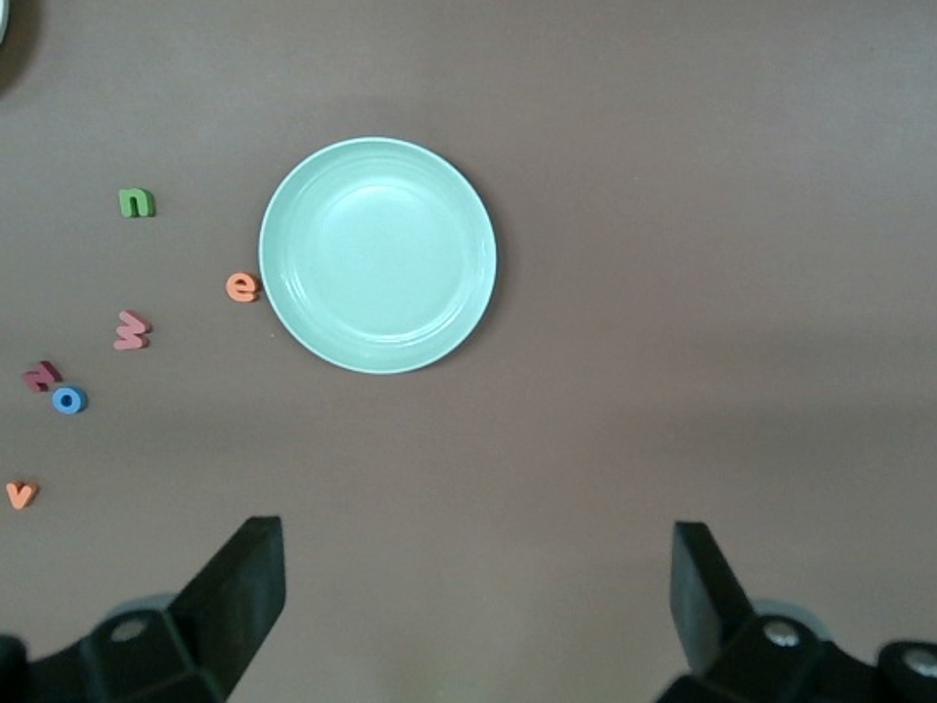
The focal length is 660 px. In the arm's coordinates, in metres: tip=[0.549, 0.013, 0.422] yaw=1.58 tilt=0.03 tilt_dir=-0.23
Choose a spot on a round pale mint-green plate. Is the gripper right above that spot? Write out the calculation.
Round pale mint-green plate: at (377, 250)
Spot straight below the gripper: (513, 295)
Gap right in the image ≈ -0.118 m
Gap up in the image ≈ 0.041 m
Image right, in the arm's axes = (cos(yaw), sin(yaw)) = (cos(1.58), sin(1.58)) = (-0.009, 1.000)
Image up, in the arm's axes = (-sin(yaw), cos(yaw)) = (-1.000, -0.009)
Move = gap right * image right + gap up * image up = -0.118 * (-0.009, 1.000) + 0.041 * (-1.000, -0.009) = (-0.040, -0.118) m
Target = tip + move = (0.549, 0.013) + (-0.040, -0.118) = (0.509, -0.105) m
Length of the move = sqrt((-0.040)^2 + (-0.118)^2) = 0.125 m
Lined up (within 0.02 m)? 0.125 >= 0.02, so no
